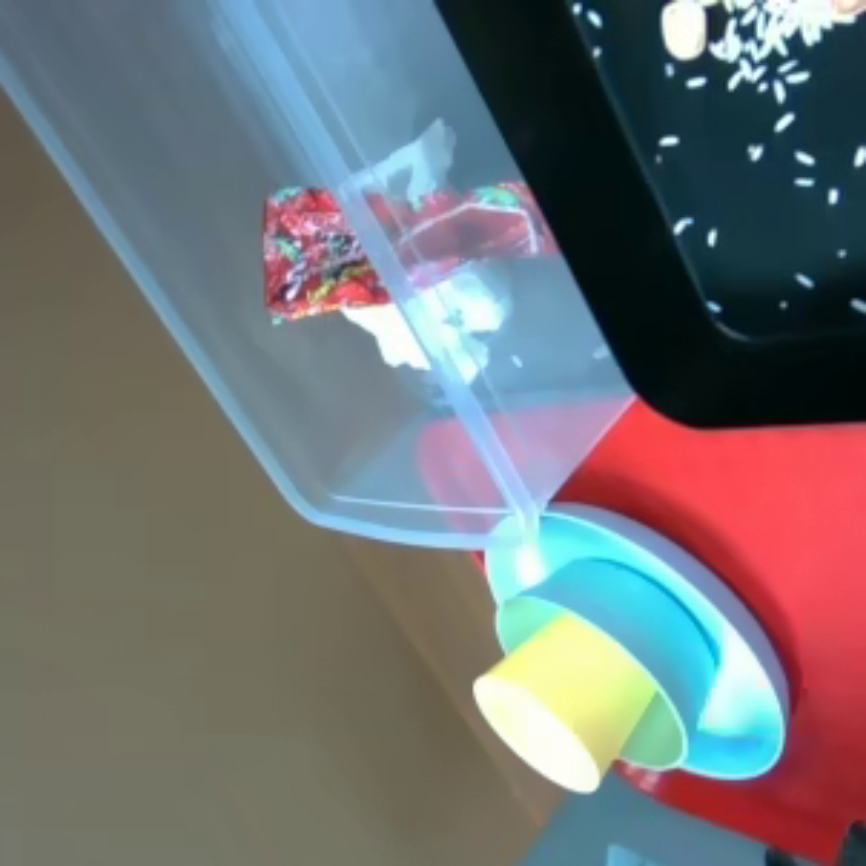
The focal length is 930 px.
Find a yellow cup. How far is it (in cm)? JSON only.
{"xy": [566, 698], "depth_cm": 43.1}
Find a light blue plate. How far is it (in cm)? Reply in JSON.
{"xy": [738, 741], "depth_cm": 46.9}
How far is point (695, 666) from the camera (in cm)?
42.8
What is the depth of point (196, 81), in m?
0.42
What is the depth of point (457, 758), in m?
0.81
